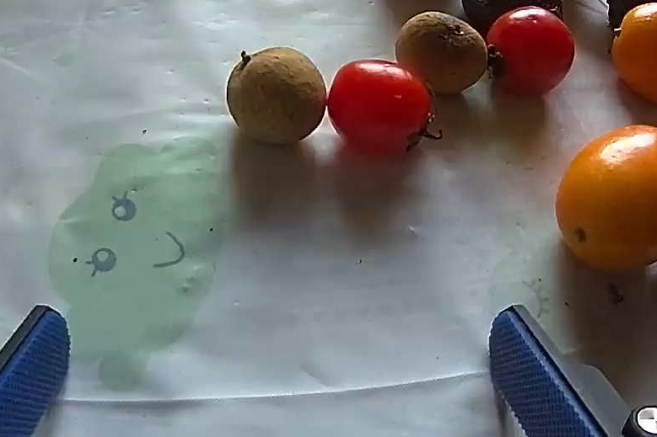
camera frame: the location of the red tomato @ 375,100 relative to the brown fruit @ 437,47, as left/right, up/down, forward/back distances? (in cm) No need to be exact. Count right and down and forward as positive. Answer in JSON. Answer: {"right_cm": -2, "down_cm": 2, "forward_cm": -1}
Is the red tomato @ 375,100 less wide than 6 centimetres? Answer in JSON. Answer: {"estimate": true}
